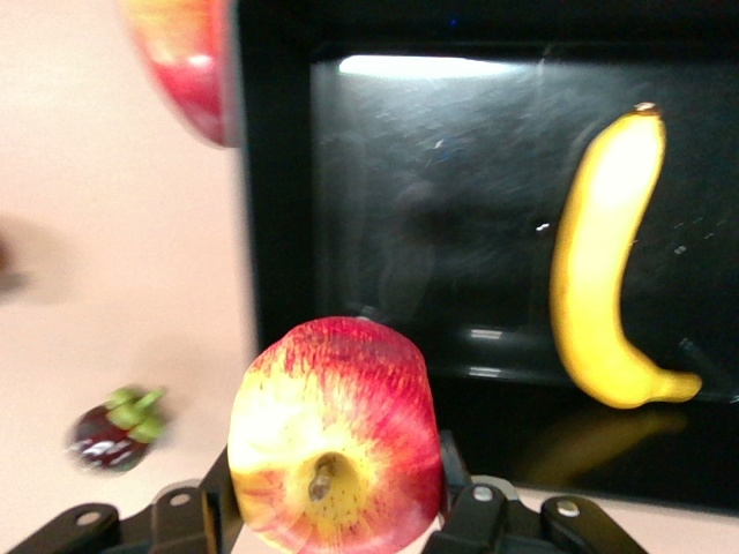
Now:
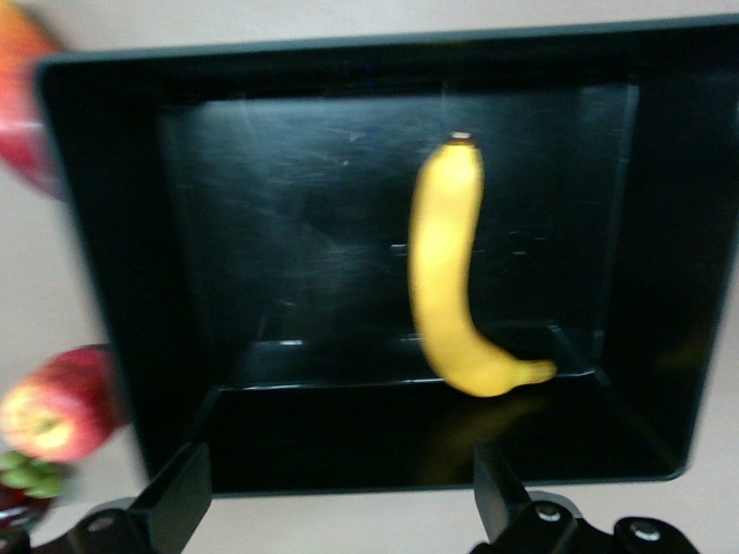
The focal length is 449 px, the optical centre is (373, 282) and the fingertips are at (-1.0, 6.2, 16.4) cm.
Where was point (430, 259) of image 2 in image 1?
[591, 240]
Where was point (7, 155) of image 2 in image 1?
[174, 92]
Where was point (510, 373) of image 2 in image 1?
[651, 384]
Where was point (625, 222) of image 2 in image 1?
out of view
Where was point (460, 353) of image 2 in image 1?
[601, 353]
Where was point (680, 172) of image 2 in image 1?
out of view
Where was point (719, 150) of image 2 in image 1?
out of view
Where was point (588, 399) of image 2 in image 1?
[730, 428]
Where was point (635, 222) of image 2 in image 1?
out of view
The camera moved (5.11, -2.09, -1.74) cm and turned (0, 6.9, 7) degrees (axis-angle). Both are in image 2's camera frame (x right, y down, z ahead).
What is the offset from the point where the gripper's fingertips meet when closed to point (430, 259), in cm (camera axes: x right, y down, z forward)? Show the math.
Same point in image 1: (591, 240)
Lens distortion: small
Corrected for the turn = (591, 240) rotated by (0, -6.9, -7) degrees = (521, 220)
Parallax in x = 521 - 430 = 91 px
Pixels from centre = 521 - 373 = 148 px
Depth = (focal length * move right - pixels from centre * move ahead) / parallax = (449 * 5.11 - 148 * (-1.74)) / 91 = (2294.39 - (-257.52)) / 91 = 2551.91 / 91 = 28.0 cm
Right of the camera = (x - centre x) * depth / focal length = (430 - 373) * 28.0 / 449 = 3.6 cm
Down from the camera = (y - centre y) * depth / focal length = (259 - 282) * 28.0 / 449 = -1.4 cm
Offset = (right, down, depth) - fingertips = (3.6, -1.4, 28.0) - (-1.0, 6.2, 16.4) = (4.6, -7.6, 11.6) cm
Between the fingers? no
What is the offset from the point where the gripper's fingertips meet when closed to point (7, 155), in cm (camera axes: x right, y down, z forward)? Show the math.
Same point in image 1: (174, 92)
Lens distortion: small
Corrected for the turn = (174, 92) rotated by (0, -6.9, -7) degrees = (82, 110)
Parallax in x = 82 - 7 = 75 px
Pixels from centre = 82 - 373 = -291 px
Depth = (focal length * move right - pixels from centre * move ahead) / parallax = (449 * 5.11 - (-291) * (-1.74)) / 75 = (2294.39 - 506.34) / 75 = 1788.05 / 75 = 23.8 cm
Right of the camera ≈ -19.6 cm
Down from the camera ≈ -6.8 cm
Offset = (right, down, depth) - fingertips = (-19.6, -6.8, 23.8) - (-1.0, 6.2, 16.4) = (-18.6, -13.0, 7.4) cm
Between the fingers? no
